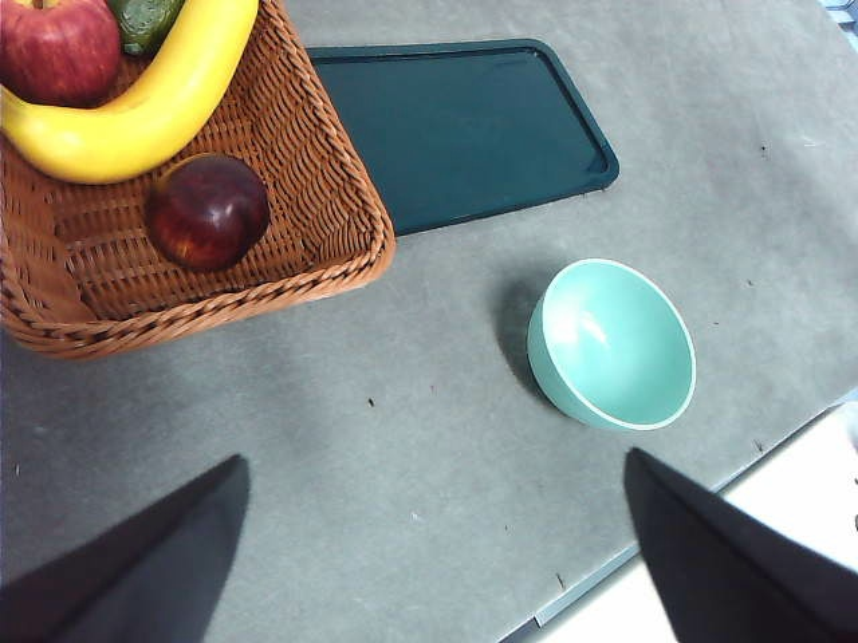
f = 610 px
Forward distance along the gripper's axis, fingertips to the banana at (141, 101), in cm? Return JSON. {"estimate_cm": 25.2}
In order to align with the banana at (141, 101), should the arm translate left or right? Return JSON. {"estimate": "left"}
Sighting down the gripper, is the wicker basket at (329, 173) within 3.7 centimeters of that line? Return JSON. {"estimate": false}
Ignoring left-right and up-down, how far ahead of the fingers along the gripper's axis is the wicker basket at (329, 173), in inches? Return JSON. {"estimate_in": 10.9}
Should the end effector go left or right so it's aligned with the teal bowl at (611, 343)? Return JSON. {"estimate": "right"}
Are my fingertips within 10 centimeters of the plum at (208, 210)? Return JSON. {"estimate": false}
